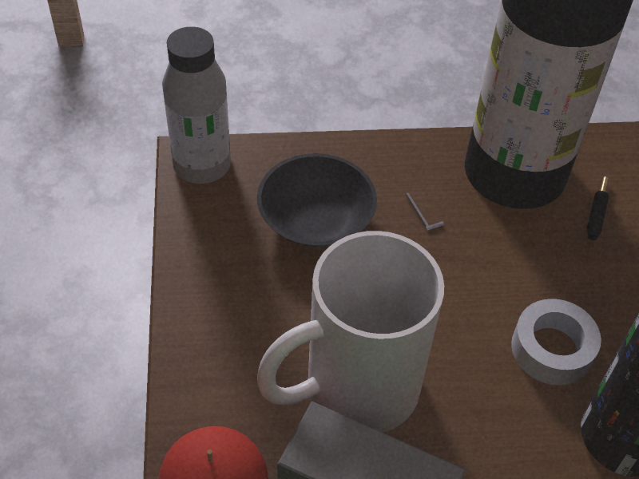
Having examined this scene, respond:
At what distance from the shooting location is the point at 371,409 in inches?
21.30

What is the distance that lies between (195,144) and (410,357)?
0.774ft

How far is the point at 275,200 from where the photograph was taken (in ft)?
2.177

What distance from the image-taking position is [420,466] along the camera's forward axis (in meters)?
0.487

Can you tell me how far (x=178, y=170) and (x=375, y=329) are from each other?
193 millimetres

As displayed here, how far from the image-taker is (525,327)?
0.594 m

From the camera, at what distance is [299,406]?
1.890ft

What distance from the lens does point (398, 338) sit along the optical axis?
48.3 centimetres

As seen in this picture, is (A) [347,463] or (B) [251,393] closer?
(A) [347,463]

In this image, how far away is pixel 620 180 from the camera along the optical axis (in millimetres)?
698

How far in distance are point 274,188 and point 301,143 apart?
2.42 inches

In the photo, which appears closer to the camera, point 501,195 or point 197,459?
point 197,459

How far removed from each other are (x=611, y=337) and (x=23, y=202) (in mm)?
1258

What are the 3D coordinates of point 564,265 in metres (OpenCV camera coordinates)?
(0.168, 0.018, 0.648)

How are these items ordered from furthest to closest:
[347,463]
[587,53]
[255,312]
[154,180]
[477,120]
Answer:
1. [154,180]
2. [477,120]
3. [255,312]
4. [587,53]
5. [347,463]

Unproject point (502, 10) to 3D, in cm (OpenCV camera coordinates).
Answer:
(11.2, -14.0, 58.1)

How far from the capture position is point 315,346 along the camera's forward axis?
526 mm

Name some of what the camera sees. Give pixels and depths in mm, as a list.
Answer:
- plug (597, 211): 666 mm
